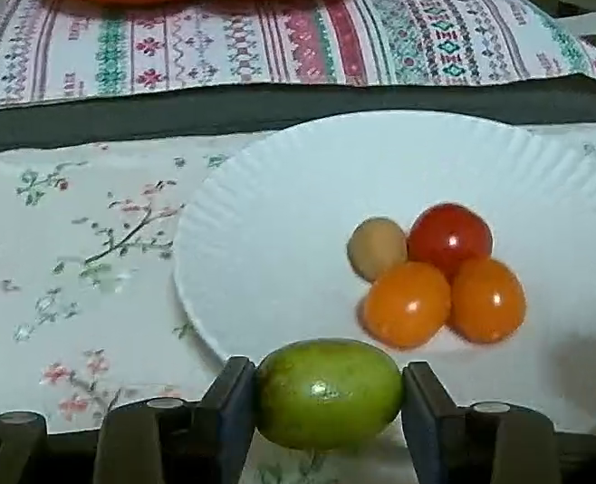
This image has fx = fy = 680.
Between pixel column 93, row 378 and pixel column 316, row 274, the object deeper in the scene is pixel column 316, row 274.
Comparing how far pixel column 168, row 270 and pixel column 35, row 23 are from the camera, the farther is pixel column 35, row 23.
Of pixel column 204, row 100 and pixel column 70, row 357, the more remote from the camera is pixel column 204, row 100.
The distance separating pixel column 316, row 274 and pixel column 168, row 270 is roughly 3 in.
Along the camera's viewing axis, pixel column 63, row 85 is 15 in out.
Measured point to point, pixel column 70, row 357 and pixel column 35, row 23 are 10 in apart.
